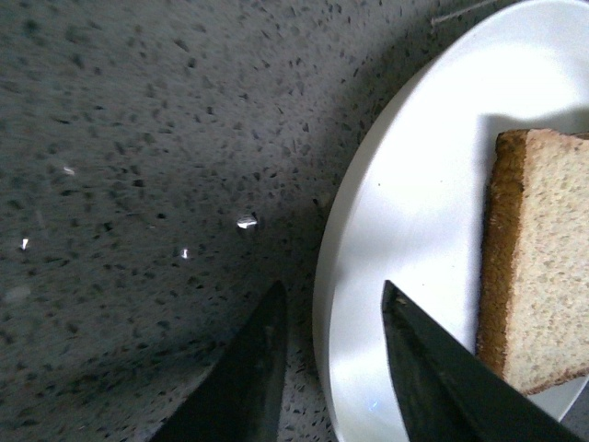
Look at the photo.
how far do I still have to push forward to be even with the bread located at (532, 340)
1.1 inches

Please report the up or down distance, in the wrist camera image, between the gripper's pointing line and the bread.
1.8 inches down

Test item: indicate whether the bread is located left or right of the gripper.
Right

